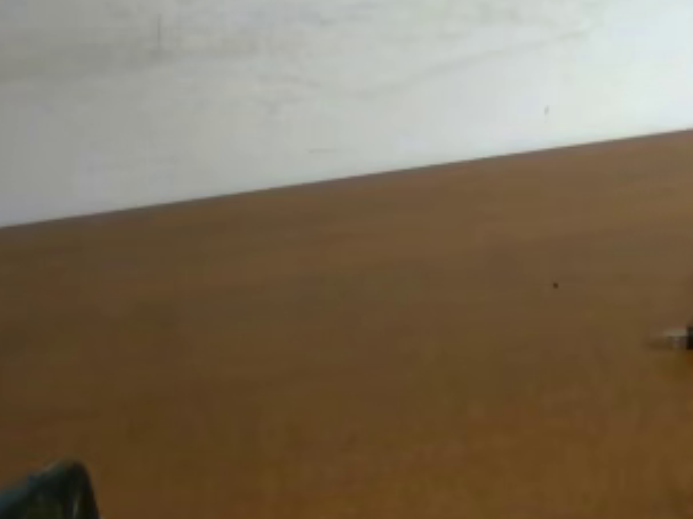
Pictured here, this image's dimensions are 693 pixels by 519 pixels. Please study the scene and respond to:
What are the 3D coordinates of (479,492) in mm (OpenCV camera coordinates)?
(57, 100, 314)

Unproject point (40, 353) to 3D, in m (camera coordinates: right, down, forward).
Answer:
(-0.178, 0.055, 0.475)

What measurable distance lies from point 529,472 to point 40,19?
47.8cm

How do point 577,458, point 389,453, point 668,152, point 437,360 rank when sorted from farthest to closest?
point 668,152 → point 437,360 → point 389,453 → point 577,458

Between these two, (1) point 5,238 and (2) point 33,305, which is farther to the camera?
(1) point 5,238

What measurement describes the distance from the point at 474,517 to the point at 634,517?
65mm

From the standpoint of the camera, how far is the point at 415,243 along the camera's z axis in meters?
0.511

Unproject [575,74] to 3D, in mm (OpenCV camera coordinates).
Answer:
(188, -152, 585)

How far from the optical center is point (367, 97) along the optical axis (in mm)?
599

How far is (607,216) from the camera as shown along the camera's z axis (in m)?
0.497

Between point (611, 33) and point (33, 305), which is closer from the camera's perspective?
point (33, 305)

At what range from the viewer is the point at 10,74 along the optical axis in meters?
0.597

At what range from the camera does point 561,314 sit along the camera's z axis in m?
0.410

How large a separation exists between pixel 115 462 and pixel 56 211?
1.087ft

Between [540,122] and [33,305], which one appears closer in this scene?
[33,305]

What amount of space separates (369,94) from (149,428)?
1.048ft

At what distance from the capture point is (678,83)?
23.08 inches

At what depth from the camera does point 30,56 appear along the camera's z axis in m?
0.590

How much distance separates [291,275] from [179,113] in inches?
7.45

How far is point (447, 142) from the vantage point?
61.7 cm

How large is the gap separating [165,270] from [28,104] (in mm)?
185

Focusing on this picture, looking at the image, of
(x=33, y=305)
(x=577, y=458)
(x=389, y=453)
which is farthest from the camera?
(x=33, y=305)

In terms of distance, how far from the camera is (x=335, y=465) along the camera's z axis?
13.60 inches
